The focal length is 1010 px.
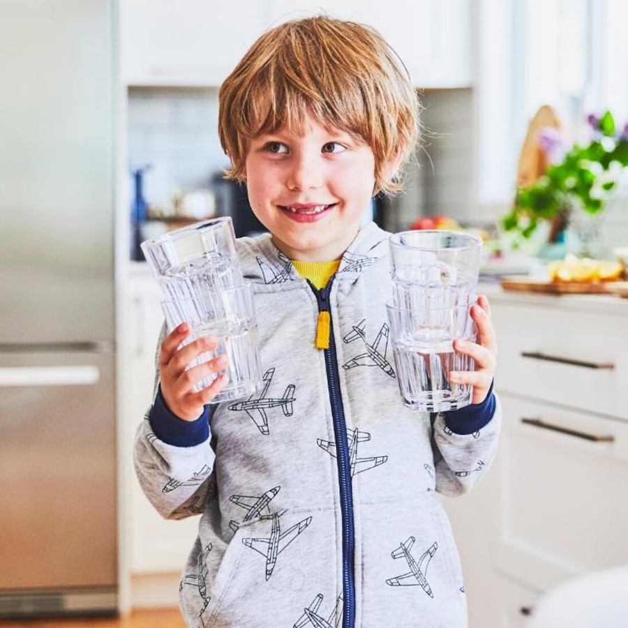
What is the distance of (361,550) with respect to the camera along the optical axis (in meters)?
1.03

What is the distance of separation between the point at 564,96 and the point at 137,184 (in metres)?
1.38

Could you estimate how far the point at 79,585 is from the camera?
2855 millimetres

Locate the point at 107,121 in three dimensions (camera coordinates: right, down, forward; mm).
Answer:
(-569, -530, 2779)

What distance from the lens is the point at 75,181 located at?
278 centimetres

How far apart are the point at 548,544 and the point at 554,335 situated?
42 centimetres

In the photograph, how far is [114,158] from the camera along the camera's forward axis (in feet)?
9.15

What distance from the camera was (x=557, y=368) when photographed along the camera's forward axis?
1.97m

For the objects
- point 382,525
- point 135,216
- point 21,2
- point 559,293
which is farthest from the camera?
point 135,216

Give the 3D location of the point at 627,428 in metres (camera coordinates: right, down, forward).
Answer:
(0.56, 0.20, 1.80)

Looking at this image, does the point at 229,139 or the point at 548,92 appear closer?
the point at 229,139

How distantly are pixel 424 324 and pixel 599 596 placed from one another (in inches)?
17.8

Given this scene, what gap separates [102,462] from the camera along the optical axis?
282cm

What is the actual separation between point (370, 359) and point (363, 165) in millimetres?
208

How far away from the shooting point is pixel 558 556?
199 centimetres

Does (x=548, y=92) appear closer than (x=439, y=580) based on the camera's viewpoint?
No

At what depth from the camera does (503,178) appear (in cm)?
328

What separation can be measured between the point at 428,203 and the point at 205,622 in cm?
270

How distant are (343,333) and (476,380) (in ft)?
0.63

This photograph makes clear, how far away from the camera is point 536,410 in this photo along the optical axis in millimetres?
2035

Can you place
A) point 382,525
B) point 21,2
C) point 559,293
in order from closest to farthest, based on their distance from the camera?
point 382,525, point 559,293, point 21,2

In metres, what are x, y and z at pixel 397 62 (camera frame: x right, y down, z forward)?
(0.09, -0.28, 1.12)

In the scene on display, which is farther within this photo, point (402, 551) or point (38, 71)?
point (38, 71)
